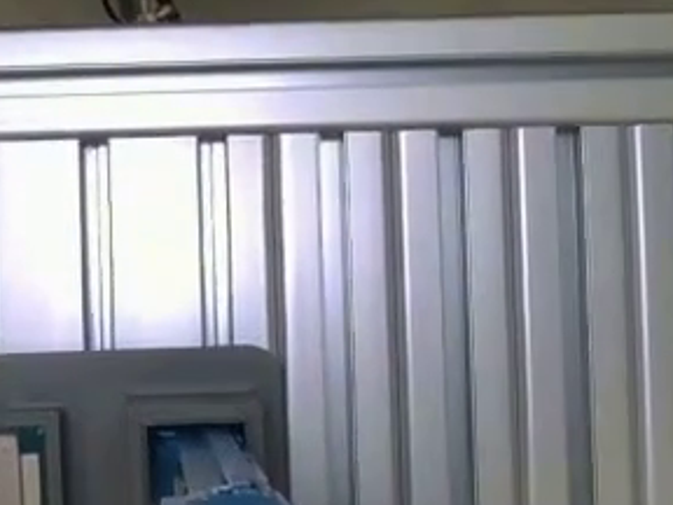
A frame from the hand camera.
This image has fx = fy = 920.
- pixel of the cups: Not in frame
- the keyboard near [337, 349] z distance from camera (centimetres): No keyboard in view
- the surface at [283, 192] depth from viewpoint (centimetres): 31.1
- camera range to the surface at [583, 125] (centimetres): 33.1
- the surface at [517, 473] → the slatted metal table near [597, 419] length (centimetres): 3.2
